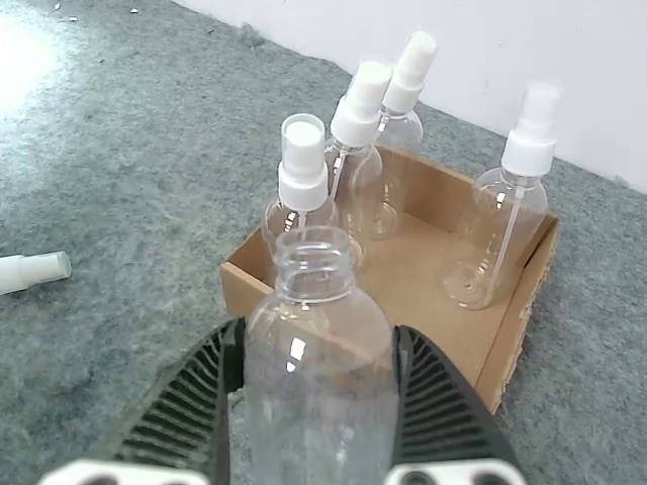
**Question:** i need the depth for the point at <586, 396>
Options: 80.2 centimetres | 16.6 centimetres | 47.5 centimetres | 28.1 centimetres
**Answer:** 28.1 centimetres

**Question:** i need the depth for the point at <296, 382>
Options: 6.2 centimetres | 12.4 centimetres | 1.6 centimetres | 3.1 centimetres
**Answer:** 12.4 centimetres

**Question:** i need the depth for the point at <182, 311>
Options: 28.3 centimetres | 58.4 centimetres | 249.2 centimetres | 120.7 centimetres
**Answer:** 28.3 centimetres

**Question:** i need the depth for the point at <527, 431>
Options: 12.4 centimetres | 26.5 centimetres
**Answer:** 26.5 centimetres

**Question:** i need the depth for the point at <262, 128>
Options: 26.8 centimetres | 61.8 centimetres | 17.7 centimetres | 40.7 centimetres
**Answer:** 40.7 centimetres

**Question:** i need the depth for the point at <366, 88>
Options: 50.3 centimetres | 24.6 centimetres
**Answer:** 24.6 centimetres

